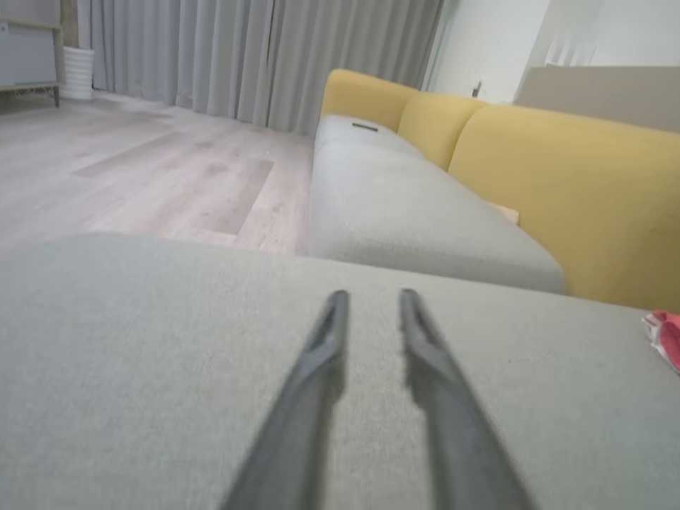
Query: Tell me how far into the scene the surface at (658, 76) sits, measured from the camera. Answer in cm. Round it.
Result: 96
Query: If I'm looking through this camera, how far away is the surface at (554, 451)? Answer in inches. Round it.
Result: 9
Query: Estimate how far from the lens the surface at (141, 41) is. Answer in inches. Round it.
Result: 129
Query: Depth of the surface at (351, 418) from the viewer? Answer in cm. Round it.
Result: 24
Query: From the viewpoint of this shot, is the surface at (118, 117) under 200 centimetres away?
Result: No.
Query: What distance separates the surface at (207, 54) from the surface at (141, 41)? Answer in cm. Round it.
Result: 58
